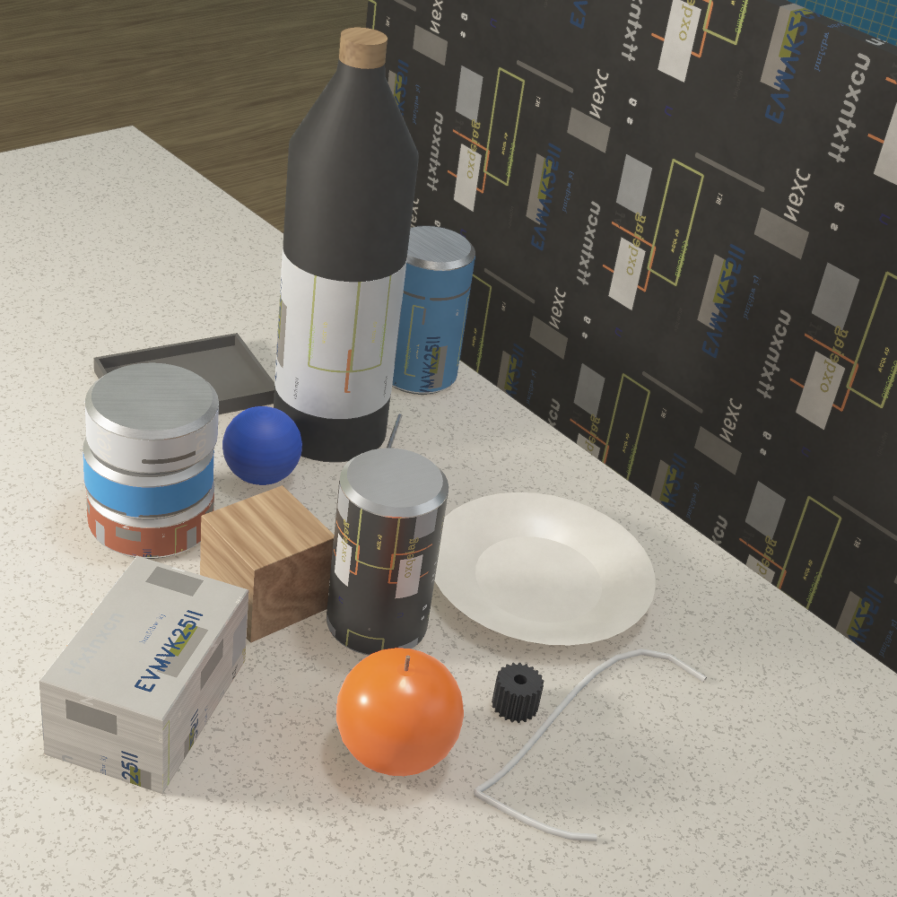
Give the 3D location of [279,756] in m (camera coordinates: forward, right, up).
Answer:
(0.814, -0.098, -0.179)

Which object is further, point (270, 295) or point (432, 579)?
point (270, 295)

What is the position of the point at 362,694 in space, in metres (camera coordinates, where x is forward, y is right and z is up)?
(0.782, -0.048, -0.137)

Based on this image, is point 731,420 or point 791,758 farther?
point 731,420

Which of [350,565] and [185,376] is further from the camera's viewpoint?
[185,376]

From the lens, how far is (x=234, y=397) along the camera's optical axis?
1.077 metres

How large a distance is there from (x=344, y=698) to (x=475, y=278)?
91.0 centimetres

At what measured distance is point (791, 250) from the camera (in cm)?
128.2

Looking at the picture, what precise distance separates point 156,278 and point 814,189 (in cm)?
58.7

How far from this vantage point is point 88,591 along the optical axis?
90.5 cm

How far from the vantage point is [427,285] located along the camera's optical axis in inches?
42.14

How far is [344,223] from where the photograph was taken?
93.0 cm

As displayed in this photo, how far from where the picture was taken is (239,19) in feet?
12.614

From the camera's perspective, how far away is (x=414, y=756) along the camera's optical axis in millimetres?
779

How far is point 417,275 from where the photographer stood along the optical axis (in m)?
1.067

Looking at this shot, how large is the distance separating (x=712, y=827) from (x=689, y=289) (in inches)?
27.40

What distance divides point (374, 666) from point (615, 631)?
0.191 m

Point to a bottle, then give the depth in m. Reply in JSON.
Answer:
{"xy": [344, 256], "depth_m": 0.945}
